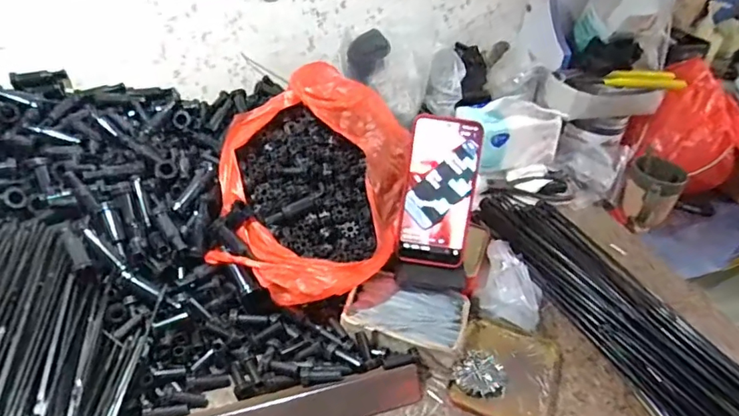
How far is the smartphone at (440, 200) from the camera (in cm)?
56.6
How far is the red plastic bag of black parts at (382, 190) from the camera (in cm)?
58.7
